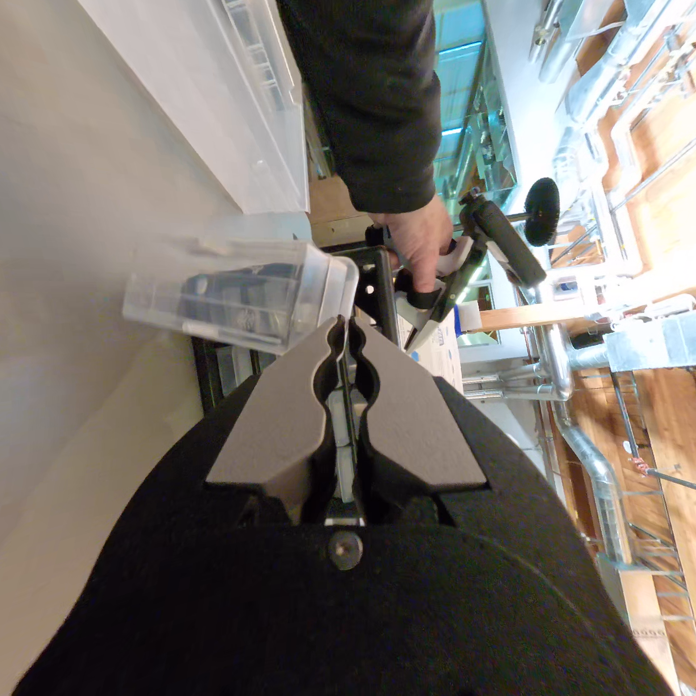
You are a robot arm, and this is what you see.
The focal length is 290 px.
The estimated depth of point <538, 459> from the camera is 430.7 centimetres.
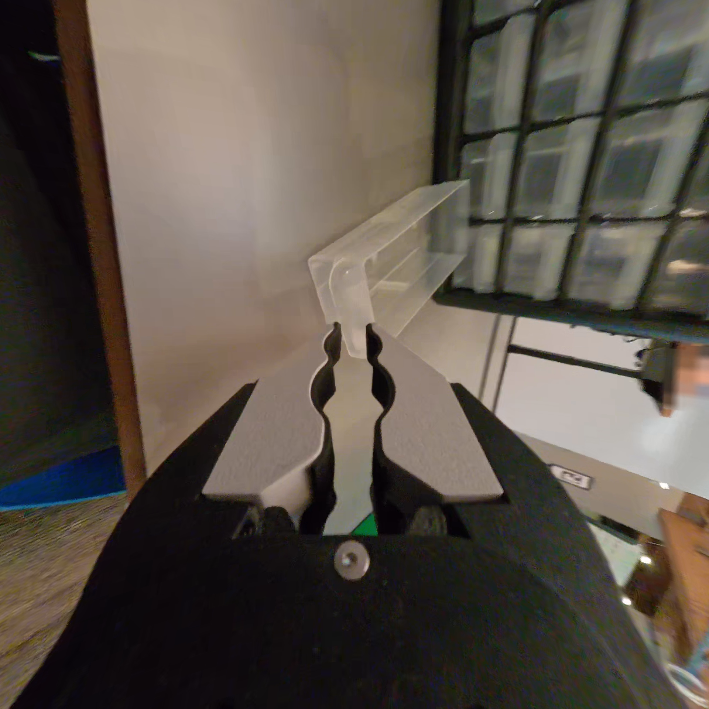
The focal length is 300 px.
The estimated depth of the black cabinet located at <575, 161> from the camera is 19.7 centimetres.
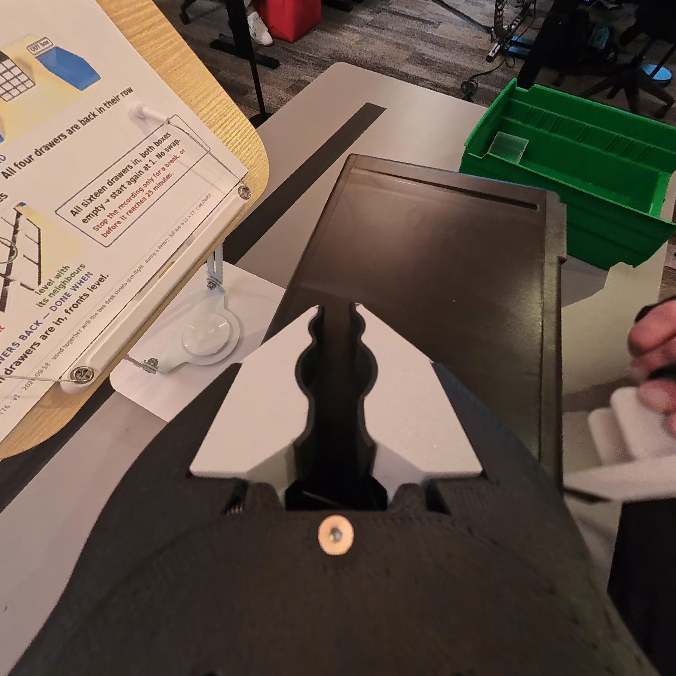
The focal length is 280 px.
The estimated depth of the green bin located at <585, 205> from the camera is 38.1 centimetres.
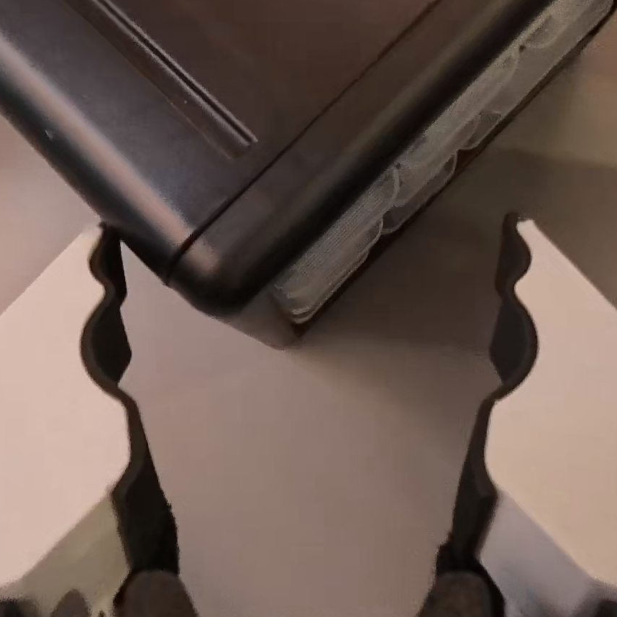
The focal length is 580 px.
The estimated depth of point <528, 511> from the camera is 6.8 centimetres.
